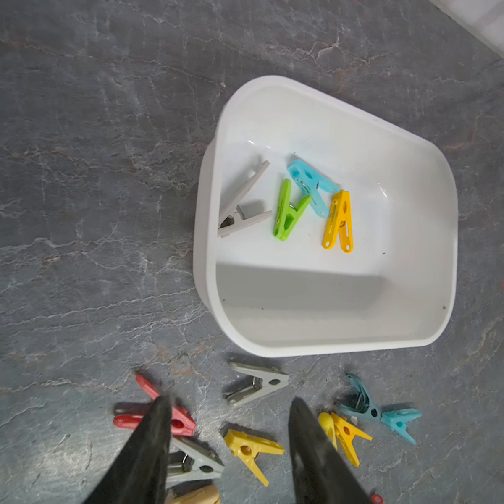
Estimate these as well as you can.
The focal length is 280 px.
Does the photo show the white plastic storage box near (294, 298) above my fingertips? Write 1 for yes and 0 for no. 1
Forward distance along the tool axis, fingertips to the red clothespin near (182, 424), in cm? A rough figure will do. 6
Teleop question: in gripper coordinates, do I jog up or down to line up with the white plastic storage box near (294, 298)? down
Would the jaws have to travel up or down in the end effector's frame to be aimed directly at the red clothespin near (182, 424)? down
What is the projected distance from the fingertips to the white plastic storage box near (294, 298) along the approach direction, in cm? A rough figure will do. 14
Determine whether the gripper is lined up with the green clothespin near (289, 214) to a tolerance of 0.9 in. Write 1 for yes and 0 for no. 0
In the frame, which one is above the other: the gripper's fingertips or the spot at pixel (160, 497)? the gripper's fingertips
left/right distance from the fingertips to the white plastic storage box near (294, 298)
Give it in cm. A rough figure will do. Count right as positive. 6
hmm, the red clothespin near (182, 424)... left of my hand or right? left
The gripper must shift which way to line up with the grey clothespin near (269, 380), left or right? right
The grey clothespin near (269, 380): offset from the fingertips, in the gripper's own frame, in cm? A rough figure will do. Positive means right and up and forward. [3, -10, 10]
